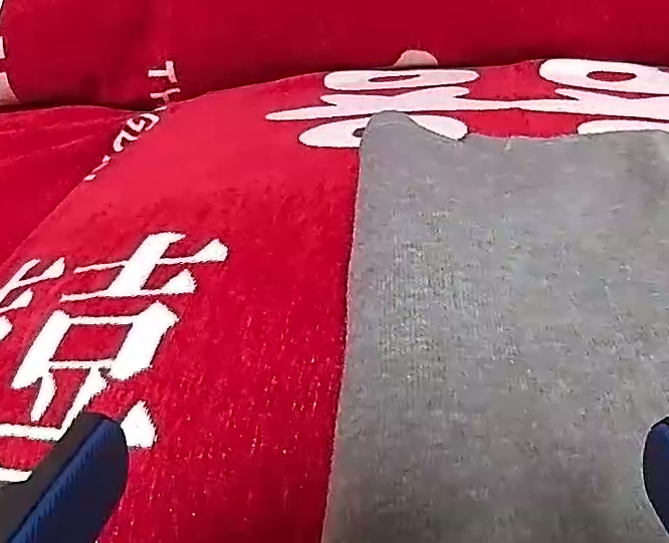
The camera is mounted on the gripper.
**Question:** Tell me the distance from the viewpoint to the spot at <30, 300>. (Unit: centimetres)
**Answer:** 33.7 centimetres

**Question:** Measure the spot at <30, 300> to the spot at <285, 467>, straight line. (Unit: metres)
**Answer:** 0.199 metres

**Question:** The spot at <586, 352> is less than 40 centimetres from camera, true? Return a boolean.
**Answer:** true

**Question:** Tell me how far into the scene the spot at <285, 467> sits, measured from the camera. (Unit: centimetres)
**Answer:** 23.3 centimetres

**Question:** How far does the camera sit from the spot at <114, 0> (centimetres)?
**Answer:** 54.1 centimetres

